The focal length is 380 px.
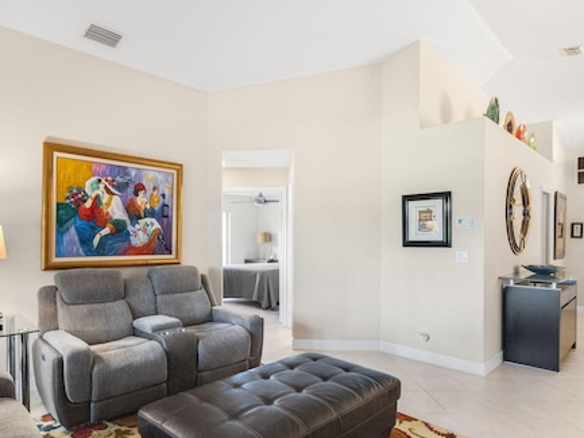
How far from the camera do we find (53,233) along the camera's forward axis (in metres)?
2.97

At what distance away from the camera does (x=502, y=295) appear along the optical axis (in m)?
4.12

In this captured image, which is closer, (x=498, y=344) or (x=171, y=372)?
(x=171, y=372)

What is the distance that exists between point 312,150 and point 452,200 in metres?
1.53

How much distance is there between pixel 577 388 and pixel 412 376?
50.7 inches

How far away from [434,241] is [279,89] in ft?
7.69

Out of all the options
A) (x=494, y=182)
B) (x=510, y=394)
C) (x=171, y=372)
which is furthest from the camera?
(x=494, y=182)

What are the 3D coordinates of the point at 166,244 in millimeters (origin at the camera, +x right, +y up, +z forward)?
(-1338, -275, 3824)

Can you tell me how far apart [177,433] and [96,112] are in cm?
294

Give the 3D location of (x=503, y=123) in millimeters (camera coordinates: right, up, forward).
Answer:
(2186, 989, 4430)

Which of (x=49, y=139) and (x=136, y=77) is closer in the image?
(x=49, y=139)

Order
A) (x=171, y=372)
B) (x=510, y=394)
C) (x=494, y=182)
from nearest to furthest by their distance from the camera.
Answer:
(x=171, y=372), (x=510, y=394), (x=494, y=182)

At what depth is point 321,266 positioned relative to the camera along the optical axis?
4.32 m

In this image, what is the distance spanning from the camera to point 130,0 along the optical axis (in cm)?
281

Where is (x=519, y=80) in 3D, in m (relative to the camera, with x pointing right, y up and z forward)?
(2.72, 1.67, 5.19)

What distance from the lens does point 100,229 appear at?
10.8 ft

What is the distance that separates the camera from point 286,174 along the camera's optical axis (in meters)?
6.16

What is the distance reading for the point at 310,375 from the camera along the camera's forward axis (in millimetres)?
2260

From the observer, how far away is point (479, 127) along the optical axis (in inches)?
148

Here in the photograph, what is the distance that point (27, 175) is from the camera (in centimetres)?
288

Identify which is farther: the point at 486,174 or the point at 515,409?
the point at 486,174

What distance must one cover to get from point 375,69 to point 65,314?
3913mm

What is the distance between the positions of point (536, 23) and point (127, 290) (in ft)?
14.5
